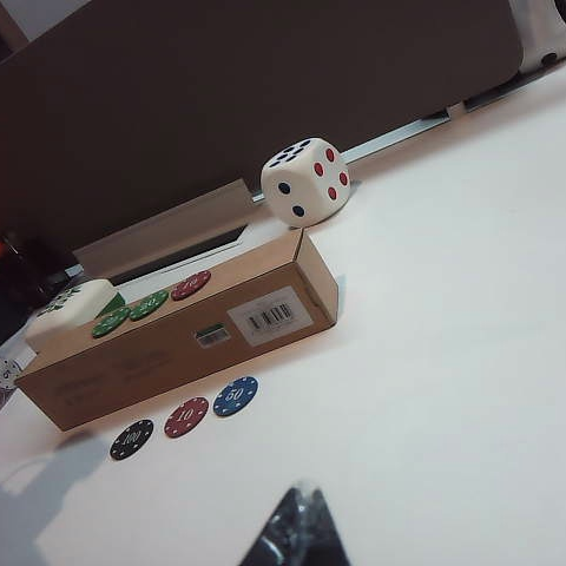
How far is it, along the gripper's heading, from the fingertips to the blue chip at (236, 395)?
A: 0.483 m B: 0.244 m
B

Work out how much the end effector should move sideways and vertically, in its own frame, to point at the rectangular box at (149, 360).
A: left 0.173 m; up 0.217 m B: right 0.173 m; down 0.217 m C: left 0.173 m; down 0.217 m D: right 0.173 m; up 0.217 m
C

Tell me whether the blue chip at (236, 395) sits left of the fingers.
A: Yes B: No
A

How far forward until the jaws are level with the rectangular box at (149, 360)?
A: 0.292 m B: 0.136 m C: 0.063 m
A

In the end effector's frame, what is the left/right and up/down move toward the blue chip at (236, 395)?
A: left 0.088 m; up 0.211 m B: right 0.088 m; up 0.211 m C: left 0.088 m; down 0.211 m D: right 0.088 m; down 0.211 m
C

